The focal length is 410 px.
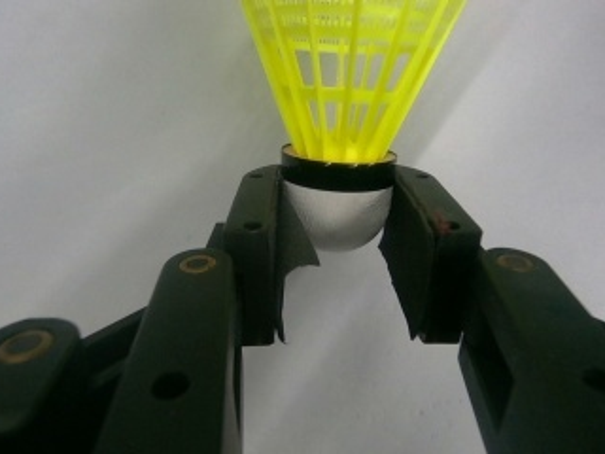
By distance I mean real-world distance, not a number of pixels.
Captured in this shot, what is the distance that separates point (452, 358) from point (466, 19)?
0.120 metres

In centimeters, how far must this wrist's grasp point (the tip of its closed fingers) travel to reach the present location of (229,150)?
4.3

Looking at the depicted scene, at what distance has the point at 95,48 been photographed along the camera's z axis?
12.3 cm

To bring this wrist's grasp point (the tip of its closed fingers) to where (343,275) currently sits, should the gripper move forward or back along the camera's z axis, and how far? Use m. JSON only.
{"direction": "forward", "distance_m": 0.032}

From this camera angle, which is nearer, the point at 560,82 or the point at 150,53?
the point at 150,53

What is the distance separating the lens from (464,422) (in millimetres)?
150

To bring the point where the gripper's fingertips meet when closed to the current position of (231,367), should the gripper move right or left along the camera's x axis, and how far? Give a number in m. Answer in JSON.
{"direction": "left", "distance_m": 0.018}

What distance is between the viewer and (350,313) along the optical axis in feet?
0.462

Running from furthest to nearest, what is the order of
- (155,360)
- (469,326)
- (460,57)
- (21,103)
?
(460,57) → (21,103) → (469,326) → (155,360)

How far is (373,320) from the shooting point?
14.2 centimetres

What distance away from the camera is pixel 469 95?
0.143 meters

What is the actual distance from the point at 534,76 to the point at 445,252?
0.108 m

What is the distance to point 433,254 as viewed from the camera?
0.077 meters

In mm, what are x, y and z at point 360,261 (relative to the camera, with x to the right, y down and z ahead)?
(20, 12, 140)

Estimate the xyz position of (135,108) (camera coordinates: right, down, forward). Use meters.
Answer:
(-0.051, -0.036, 0.126)

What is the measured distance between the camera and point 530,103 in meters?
0.147

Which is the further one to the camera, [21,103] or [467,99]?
[467,99]

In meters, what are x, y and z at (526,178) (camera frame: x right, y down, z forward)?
(0.083, -0.018, 0.148)

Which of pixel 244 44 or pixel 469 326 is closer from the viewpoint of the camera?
pixel 469 326

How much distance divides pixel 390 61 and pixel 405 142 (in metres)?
0.059

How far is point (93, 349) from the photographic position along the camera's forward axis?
0.218 feet

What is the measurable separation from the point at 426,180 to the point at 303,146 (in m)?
0.031

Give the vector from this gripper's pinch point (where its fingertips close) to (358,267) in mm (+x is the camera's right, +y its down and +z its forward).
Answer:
(11, 18, 33)

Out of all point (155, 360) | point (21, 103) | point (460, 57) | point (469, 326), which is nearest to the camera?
point (155, 360)

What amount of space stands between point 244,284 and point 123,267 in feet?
0.220

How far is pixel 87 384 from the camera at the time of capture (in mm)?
61

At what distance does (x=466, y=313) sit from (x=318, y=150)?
47 mm
